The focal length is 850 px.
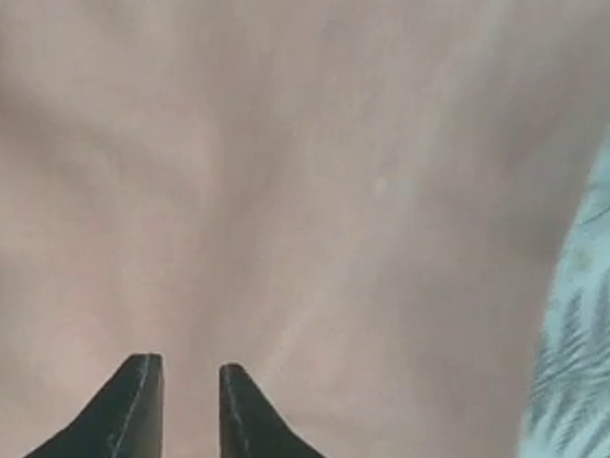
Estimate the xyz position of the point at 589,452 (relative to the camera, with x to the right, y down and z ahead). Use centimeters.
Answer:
(11.9, 9.5, 37.4)

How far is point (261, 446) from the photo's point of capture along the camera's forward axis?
10.0 centimetres

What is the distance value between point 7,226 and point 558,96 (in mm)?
187

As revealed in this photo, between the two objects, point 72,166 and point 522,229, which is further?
point 522,229

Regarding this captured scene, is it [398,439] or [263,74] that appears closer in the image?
[263,74]

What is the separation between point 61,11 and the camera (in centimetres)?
18.6

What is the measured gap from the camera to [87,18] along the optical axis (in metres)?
0.19

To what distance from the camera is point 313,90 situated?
9.19 inches

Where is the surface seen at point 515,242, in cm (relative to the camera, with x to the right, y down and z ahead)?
(7.0, 0.5, 29.9)

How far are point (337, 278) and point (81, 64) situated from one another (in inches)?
4.01

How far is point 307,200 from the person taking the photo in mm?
242

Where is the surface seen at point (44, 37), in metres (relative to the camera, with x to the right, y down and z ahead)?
(-0.058, -0.042, 0.185)

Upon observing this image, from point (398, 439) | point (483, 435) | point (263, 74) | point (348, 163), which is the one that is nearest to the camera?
point (263, 74)

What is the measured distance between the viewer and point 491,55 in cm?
26.9

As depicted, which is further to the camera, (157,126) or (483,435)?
(483,435)

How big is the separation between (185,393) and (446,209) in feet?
0.33

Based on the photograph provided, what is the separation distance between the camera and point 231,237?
23.0 cm

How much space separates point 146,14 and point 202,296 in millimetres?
75

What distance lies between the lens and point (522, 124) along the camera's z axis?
28.6 cm

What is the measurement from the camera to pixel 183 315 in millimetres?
226

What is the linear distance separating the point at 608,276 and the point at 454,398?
87 mm

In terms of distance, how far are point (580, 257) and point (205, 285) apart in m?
0.16

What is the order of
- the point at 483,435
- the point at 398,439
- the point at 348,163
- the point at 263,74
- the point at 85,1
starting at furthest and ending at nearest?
the point at 483,435 → the point at 398,439 → the point at 348,163 → the point at 263,74 → the point at 85,1
